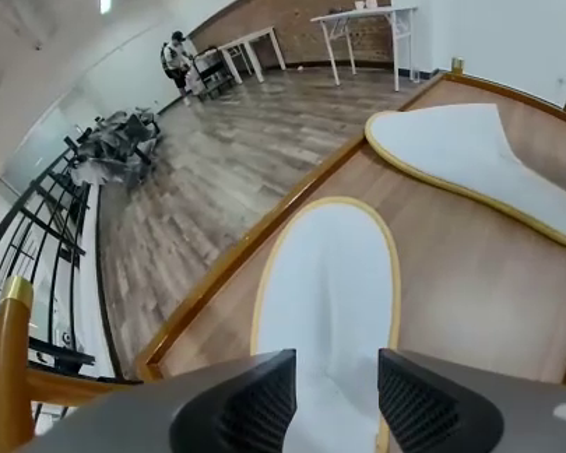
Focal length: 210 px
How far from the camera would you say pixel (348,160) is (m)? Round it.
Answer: Approx. 0.22 m.
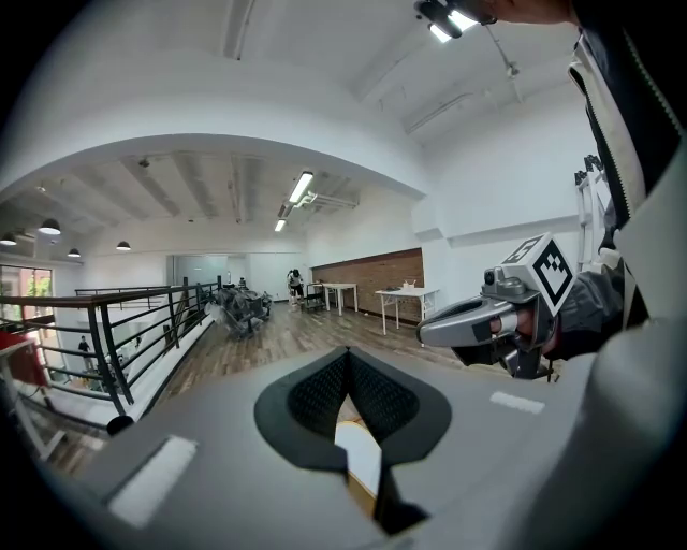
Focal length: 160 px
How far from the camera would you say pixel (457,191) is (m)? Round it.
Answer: Approx. 1.85 m.
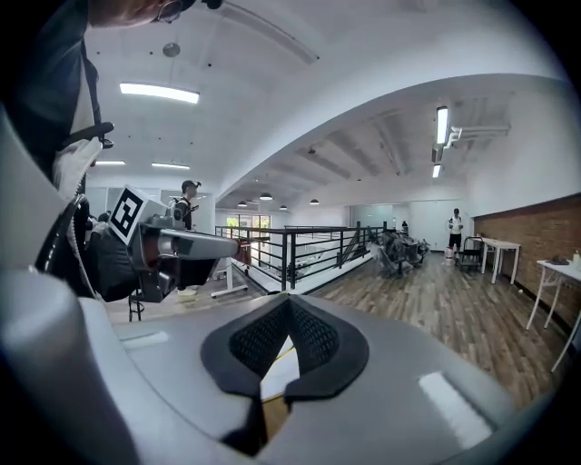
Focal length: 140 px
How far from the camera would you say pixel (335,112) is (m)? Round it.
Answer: Approx. 1.11 m.
